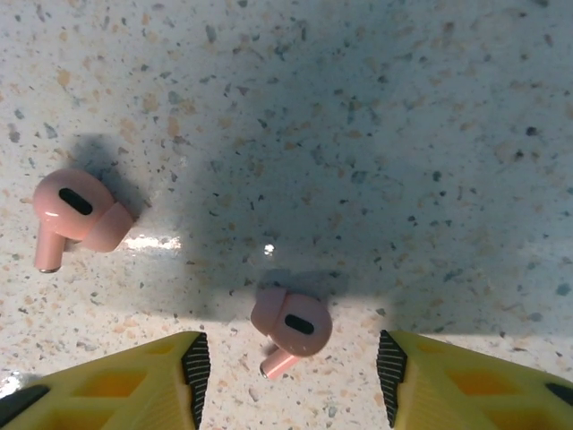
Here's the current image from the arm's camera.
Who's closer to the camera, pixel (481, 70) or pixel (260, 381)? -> Pixel (481, 70) is closest.
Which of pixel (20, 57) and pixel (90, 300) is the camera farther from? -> Pixel (90, 300) is the more distant one.
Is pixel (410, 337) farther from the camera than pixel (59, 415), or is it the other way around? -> Looks like pixel (410, 337).
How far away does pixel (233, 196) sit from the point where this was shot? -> The depth is 8.7 cm.
